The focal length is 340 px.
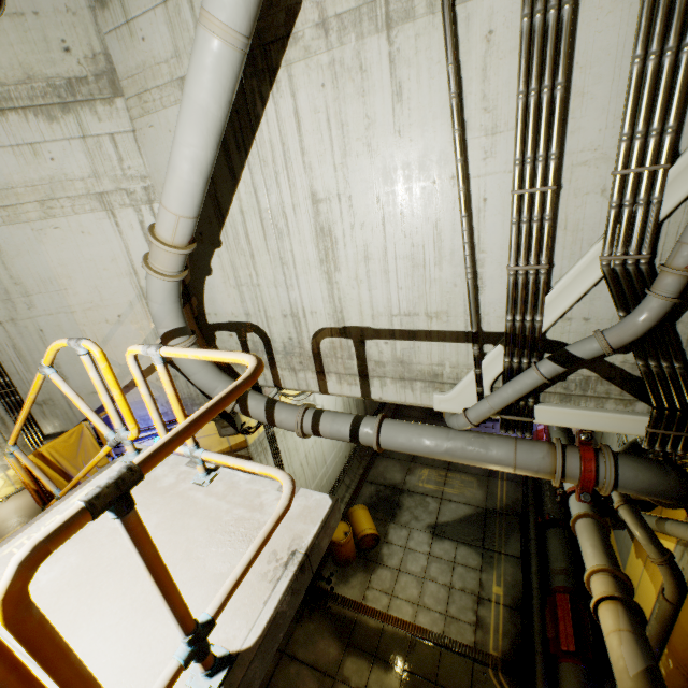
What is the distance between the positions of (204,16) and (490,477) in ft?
47.7

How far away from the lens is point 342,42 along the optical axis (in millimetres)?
3988

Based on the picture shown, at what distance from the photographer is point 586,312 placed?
414 centimetres

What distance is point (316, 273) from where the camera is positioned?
5414mm

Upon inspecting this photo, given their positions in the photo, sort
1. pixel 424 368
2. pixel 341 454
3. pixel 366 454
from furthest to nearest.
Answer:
pixel 366 454 → pixel 341 454 → pixel 424 368

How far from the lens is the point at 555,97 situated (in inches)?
132

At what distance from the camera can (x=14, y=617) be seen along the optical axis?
40.4 inches

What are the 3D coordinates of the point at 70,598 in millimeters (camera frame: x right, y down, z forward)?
(-1821, 1692, 2289)

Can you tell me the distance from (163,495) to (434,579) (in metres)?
9.89

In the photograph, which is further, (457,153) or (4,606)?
(457,153)

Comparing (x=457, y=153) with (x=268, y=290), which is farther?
(x=268, y=290)

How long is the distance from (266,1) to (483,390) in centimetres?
569

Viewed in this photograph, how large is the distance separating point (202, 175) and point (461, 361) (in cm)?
426

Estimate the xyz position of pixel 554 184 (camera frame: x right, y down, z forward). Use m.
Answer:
(2.22, -1.69, 3.64)

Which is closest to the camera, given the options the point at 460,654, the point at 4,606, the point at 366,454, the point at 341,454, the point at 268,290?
the point at 4,606

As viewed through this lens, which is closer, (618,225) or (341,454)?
(618,225)

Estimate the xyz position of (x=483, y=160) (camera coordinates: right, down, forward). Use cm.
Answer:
(159, -209, 392)

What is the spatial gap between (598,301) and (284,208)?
433cm

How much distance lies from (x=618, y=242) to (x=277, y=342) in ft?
16.6

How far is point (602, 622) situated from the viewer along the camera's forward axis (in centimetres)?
487

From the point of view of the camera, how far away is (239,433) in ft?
26.7

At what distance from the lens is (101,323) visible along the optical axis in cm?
665

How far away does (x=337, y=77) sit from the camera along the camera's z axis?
164 inches
